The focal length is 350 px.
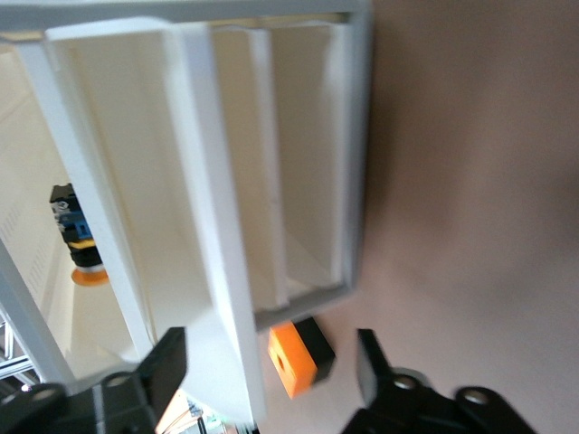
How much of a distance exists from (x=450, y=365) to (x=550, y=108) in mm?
202

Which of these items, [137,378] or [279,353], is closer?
[137,378]

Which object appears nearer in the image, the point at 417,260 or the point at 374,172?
the point at 417,260

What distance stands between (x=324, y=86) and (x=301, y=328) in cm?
33.5

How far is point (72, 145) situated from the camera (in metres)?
0.214

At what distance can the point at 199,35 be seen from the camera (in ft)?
0.546

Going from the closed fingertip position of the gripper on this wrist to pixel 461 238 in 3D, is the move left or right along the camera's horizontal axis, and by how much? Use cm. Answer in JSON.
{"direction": "right", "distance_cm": 12.8}

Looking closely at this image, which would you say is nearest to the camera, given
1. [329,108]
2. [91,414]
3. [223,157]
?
[91,414]

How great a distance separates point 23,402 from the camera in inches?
3.83

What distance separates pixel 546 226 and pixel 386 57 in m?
0.163

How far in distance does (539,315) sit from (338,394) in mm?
354

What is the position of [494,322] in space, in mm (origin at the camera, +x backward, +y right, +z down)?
(-233, 135, 68)

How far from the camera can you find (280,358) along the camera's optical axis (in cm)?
49.0

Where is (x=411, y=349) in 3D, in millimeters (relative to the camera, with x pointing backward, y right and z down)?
(-320, 109, 118)

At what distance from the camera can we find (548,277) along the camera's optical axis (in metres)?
0.194

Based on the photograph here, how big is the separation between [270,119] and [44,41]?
14.2 cm

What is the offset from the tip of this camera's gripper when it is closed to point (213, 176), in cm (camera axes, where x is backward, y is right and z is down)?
(-3.2, -3.4, -8.7)

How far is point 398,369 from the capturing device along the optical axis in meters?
0.127

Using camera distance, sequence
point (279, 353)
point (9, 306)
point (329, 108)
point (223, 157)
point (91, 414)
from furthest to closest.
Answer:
point (279, 353)
point (329, 108)
point (9, 306)
point (223, 157)
point (91, 414)

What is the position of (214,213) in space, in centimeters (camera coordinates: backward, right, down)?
(-20.8, -4.6, -0.4)

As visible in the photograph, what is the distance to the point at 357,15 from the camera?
257 millimetres

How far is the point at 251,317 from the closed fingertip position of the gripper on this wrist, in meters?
0.096

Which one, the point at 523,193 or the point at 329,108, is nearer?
the point at 523,193

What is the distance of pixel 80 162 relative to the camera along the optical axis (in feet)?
0.721

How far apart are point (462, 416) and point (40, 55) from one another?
0.253 meters

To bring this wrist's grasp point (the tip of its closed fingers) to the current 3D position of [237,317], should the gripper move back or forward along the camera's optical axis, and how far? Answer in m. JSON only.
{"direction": "forward", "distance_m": 0.086}

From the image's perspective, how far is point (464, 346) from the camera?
262 millimetres
